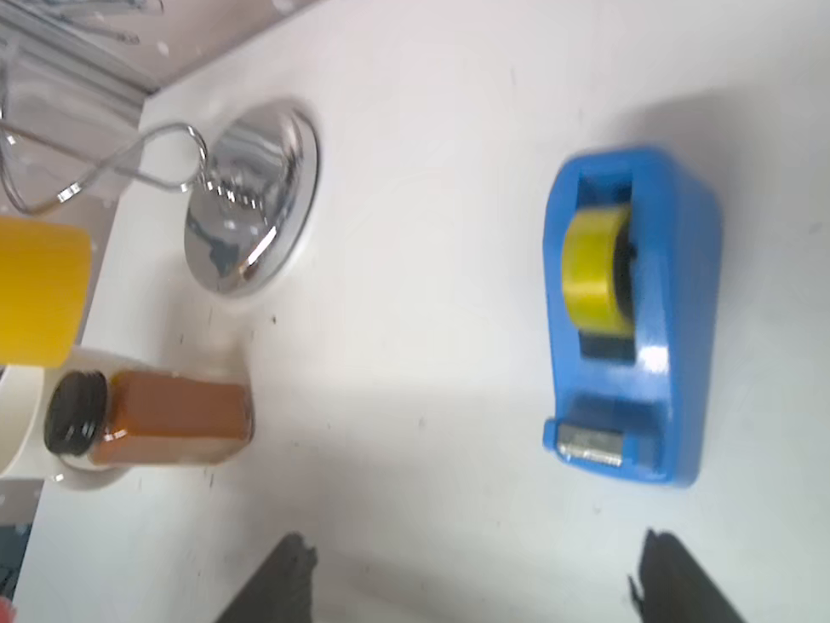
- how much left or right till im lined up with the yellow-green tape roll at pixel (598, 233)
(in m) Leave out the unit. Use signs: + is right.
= +0.041
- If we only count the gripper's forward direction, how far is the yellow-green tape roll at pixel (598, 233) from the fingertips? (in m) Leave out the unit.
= 0.121
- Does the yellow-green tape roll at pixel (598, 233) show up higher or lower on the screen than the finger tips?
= higher
